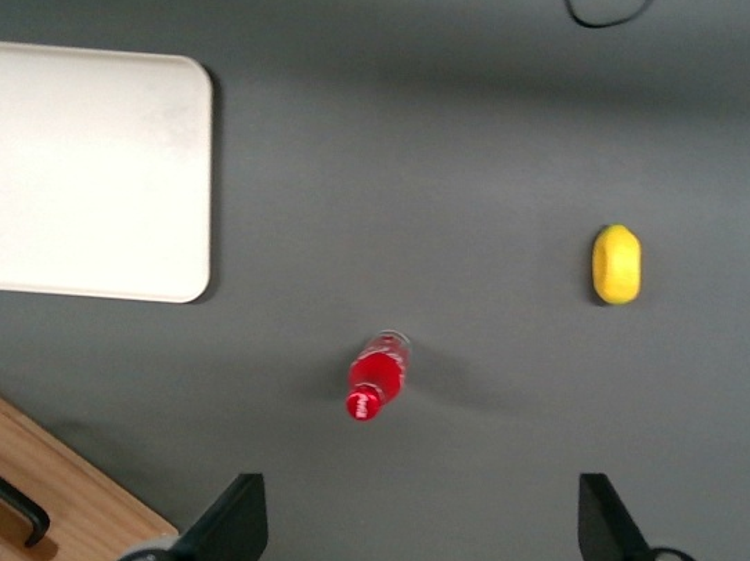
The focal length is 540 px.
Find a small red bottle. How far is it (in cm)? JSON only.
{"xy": [377, 377], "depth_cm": 47.7}
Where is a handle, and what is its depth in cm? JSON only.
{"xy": [22, 505], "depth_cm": 51.2}
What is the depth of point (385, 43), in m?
0.58
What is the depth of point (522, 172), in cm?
59.6
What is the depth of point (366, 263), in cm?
61.1
